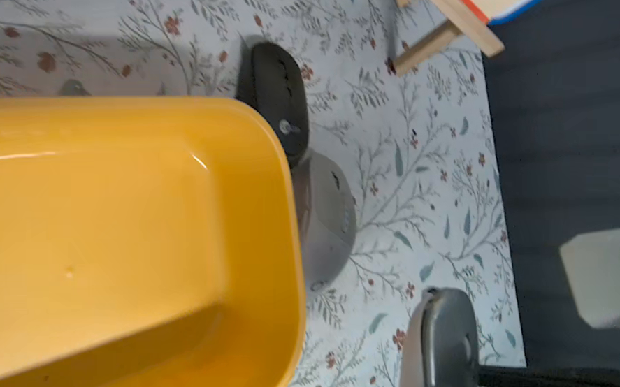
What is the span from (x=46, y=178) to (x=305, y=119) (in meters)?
0.195

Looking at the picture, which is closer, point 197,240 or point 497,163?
point 197,240

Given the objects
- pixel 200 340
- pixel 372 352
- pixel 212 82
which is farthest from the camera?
pixel 372 352

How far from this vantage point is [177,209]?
0.295m

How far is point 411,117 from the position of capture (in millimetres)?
525

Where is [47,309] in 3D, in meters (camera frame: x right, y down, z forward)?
(-0.139, 0.060, 0.231)

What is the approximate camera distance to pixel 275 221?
29.5 centimetres

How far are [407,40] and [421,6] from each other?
54 millimetres

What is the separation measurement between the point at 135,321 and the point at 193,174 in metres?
0.094

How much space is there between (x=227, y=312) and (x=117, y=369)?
0.081 metres

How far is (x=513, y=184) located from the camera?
713mm

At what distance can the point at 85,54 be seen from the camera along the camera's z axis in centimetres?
25.5

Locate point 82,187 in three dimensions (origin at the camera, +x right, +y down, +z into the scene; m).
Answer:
(-0.129, -0.002, 0.246)

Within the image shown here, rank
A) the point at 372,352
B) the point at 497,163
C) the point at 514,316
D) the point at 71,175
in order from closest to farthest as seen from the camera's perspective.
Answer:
the point at 71,175 → the point at 372,352 → the point at 514,316 → the point at 497,163

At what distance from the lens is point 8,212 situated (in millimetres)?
215

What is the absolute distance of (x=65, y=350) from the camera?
0.239 m

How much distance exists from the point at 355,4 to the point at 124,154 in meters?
0.293

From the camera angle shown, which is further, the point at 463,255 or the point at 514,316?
the point at 514,316

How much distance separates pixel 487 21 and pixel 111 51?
0.326 metres

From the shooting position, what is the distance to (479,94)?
2.123 feet

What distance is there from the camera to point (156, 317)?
28.2 centimetres

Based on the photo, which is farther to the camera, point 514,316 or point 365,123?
point 514,316

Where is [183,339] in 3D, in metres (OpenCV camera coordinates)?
(-0.080, 0.086, 0.294)
